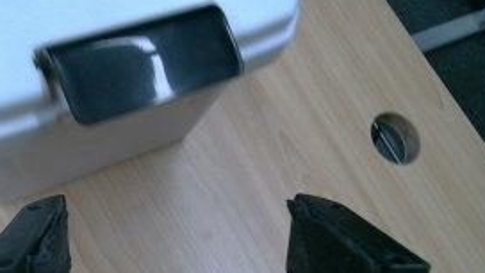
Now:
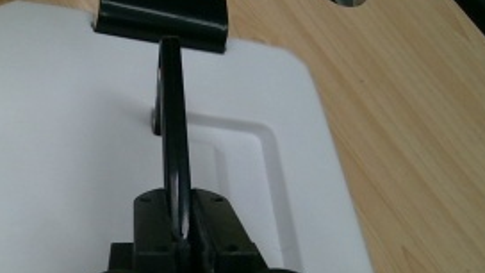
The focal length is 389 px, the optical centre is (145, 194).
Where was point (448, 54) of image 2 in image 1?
[484, 210]
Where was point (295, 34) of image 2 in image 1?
[353, 191]
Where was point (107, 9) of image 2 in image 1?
moved
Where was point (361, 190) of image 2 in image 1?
out of view
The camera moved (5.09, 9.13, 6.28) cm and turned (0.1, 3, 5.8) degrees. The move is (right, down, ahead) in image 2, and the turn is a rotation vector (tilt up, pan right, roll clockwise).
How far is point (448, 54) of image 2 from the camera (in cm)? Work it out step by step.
In image 1: (484, 210)
Lens distortion: small
Without the rotation = (484, 210) rotated by (-0.1, -3, -5.8) degrees = (450, 178)
Disparity in y = 178 - 54 = 124 px
Pixels from centre = 178 - 194 = -16 px
Depth = (focal length * move down - pixels from centre * move ahead) / disparity = (389 * 9.13 - (-16) * 6.28) / 124 = (3551.57 - (-100.48)) / 124 = 3652.05 / 124 = 29.5 cm
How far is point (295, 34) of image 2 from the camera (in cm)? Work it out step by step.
In image 1: (353, 191)
Lens distortion: small
Without the rotation = (353, 191) rotated by (-0.1, -3, -5.8) degrees = (326, 172)
Disparity in y = 172 - 34 = 138 px
Pixels from centre = 172 - 194 = -22 px
Depth = (focal length * move down - pixels from centre * move ahead) / disparity = (389 * 9.13 - (-22) * 6.28) / 138 = (3551.57 - (-138.16)) / 138 = 3689.73 / 138 = 26.7 cm
